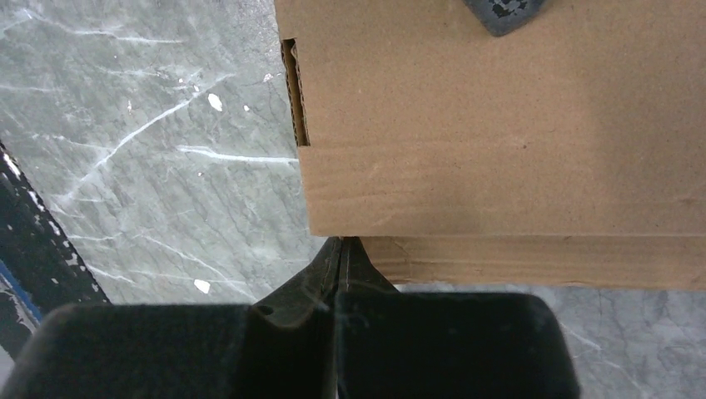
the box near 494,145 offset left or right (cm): right 4
